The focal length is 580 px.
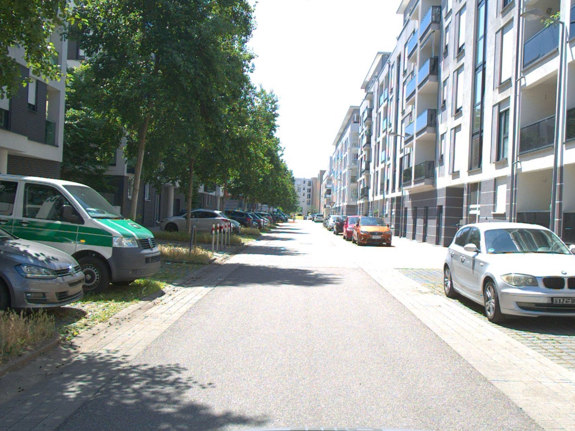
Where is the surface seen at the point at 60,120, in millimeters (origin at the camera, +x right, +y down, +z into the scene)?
(-9654, -3863, 25044)

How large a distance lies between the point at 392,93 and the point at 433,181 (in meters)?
19.6

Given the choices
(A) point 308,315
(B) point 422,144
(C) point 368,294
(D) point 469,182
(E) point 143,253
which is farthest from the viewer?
(B) point 422,144

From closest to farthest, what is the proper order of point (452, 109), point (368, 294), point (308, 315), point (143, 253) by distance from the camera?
point (308, 315) < point (143, 253) < point (368, 294) < point (452, 109)

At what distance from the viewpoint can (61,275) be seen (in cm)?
785

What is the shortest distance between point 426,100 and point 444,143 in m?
5.92

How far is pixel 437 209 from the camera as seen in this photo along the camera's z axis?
32183 millimetres

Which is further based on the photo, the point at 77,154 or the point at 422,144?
the point at 422,144

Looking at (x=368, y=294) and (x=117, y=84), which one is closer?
(x=368, y=294)

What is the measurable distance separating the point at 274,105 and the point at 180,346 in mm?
46727

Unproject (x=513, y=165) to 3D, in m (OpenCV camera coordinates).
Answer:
(8.07, -1.69, 20.45)

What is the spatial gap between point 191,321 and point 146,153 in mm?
12290

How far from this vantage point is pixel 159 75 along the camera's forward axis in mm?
18765

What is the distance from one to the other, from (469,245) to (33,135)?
18517mm

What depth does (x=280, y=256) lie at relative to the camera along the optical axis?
2092 centimetres

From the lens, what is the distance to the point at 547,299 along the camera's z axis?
298 inches

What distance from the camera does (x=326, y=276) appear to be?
14376 mm

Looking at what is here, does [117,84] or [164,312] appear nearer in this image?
[164,312]

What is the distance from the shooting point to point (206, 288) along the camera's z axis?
38.3ft

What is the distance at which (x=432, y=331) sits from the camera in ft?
25.1

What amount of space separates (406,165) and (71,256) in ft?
118

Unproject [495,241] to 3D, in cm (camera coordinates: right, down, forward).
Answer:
(405, 49, 1121)

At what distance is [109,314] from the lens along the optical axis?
8460 mm
